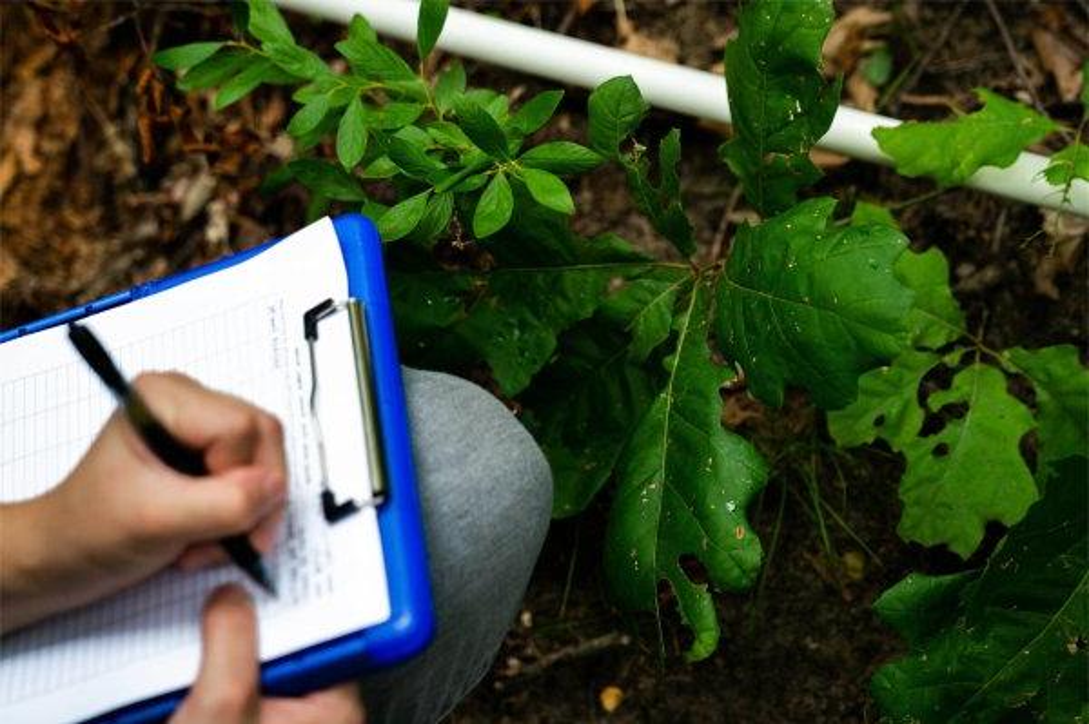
* **farther one between the black pen near (160, 441) and the twig near (567, 655):** twig
* **the clipboard clip near (365, 407) observed depth (centimeters):** 72.9
* **the green leaf near (685, 489) width estimate (centimeters):** 7.4
